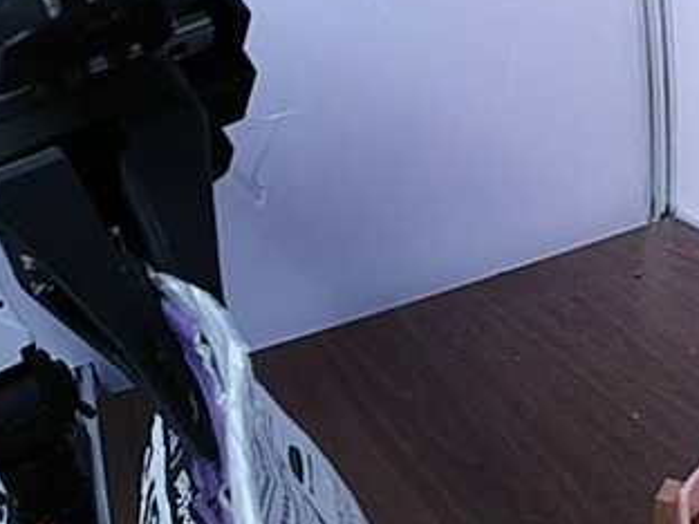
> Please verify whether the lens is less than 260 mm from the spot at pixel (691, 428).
no
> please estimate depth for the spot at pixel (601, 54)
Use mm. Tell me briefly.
834 mm or so.
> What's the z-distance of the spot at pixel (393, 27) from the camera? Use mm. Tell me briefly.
That's 732 mm.
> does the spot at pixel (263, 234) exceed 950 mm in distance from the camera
no
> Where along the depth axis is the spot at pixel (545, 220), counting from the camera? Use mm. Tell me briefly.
Depth: 875 mm.
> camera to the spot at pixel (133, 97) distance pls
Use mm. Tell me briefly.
I'd say 158 mm.
